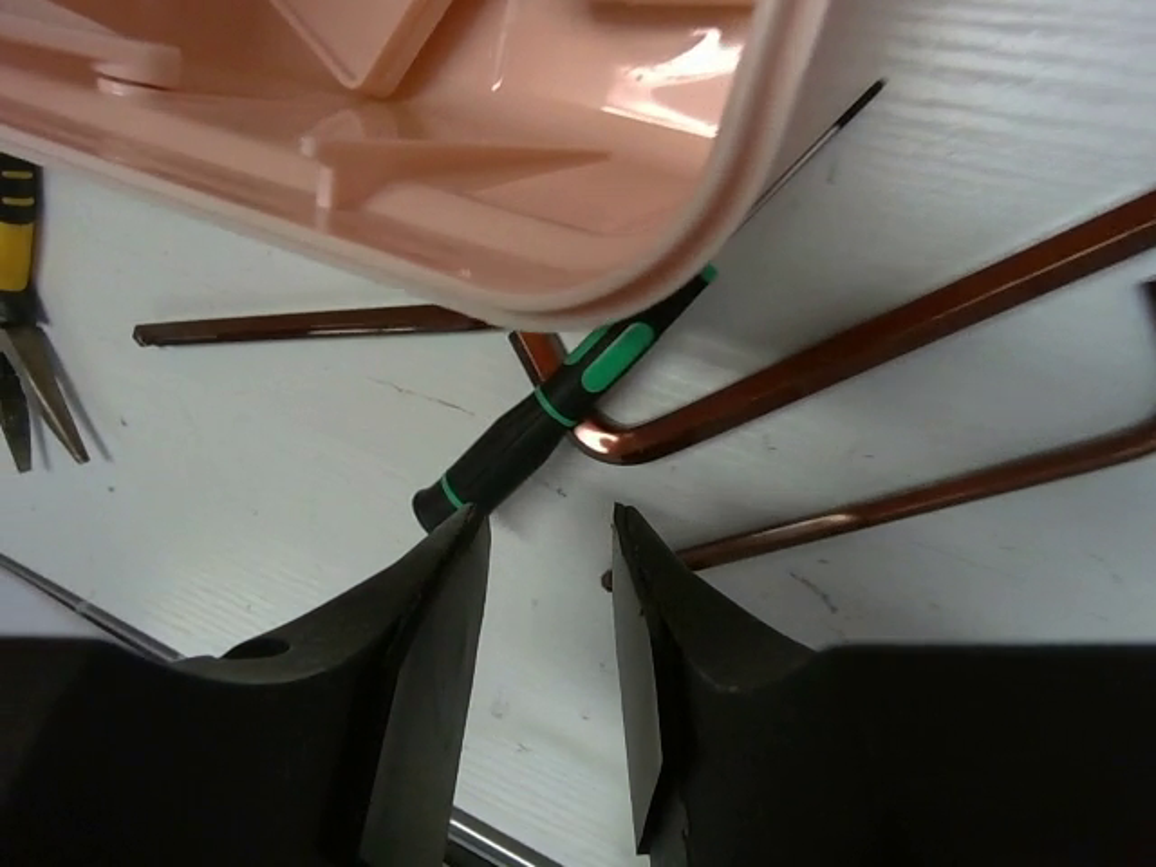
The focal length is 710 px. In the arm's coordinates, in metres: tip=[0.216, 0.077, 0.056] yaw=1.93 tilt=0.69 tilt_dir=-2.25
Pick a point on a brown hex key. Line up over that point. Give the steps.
Brown hex key: at (1122, 233)
Going straight down, the gripper lands at: (619, 460)
Error right in the image ≈ 0.101 m
Error up in the image ≈ 0.059 m
Image right, in the arm's axes = (cos(yaw), sin(yaw)) = (cos(1.93), sin(1.93)) = (-0.352, 0.936)
Image up, in the arm's axes = (-sin(yaw), cos(yaw)) = (-0.936, -0.352)
Move = error right × image right + error up × image up = 0.101 × (-0.352, 0.936) + 0.059 × (-0.936, -0.352) = (-0.091, 0.074) m
New position = tip + move = (0.216, 0.077) + (-0.091, 0.074) = (0.125, 0.151) m
Distance to move = √((-0.091)² + 0.074²) = 0.117 m
Lined up to begin with (within 0.02 m)? 0.117 ≥ 0.02, so no
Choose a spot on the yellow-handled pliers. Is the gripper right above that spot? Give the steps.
Yellow-handled pliers: at (26, 365)
Going straight down, the gripper lands at: (619, 460)
Error right in the image ≈ -0.236 m
Error up in the image ≈ 0.006 m
Image right, in the arm's axes = (cos(yaw), sin(yaw)) = (cos(1.93), sin(1.93)) = (-0.352, 0.936)
Image up, in the arm's axes = (-sin(yaw), cos(yaw)) = (-0.936, -0.352)
Move = error right × image right + error up × image up = -0.236 × (-0.352, 0.936) + 0.006 × (-0.936, -0.352) = (0.077, -0.223) m
New position = tip + move = (0.216, 0.077) + (0.077, -0.223) = (0.293, -0.146) m
Distance to move = √(0.077² + (-0.223)²) = 0.236 m
Lined up (within 0.02 m)? 0.236 ≥ 0.02, so no
